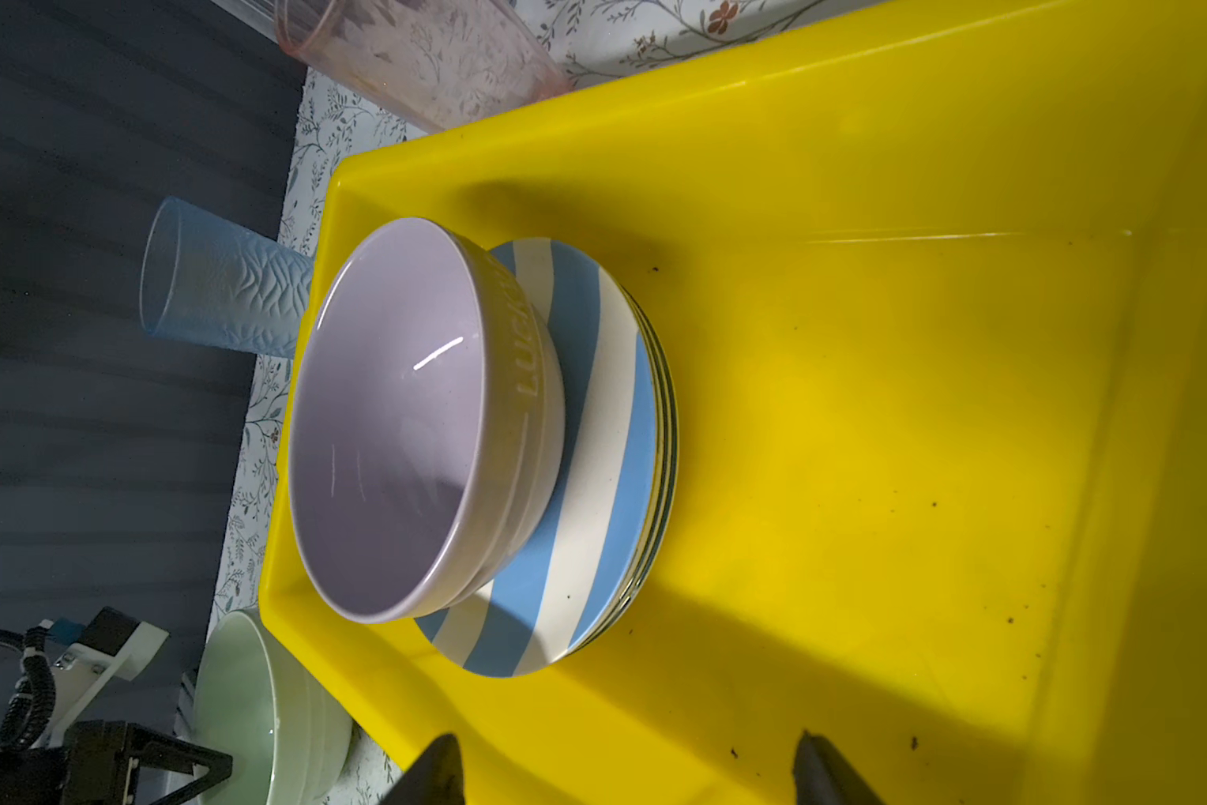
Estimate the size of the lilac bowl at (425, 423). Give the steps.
Actual span ≈ 14.2 cm
Opposite edges: (426, 220), (426, 614)
Span in the image = 614 − 220 = 394 px
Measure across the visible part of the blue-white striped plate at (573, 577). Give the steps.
Actual span ≈ 17.1 cm
Opposite edges: (521, 674), (602, 270)
Span in the image = √((602 − 521)² + (674 − 270)²) = 412 px
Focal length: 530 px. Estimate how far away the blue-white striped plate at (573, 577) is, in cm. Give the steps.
Distance = focal length × actual span / span in the image = 530 × 17.1 / 412 = 22.0 cm
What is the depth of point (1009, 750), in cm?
16.9
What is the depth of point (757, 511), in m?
0.228
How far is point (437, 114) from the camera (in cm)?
26.9
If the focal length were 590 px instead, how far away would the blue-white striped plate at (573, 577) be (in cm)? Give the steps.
Distance = focal length × actual span / span in the image = 590 × 17.1 / 412 = 24.5 cm
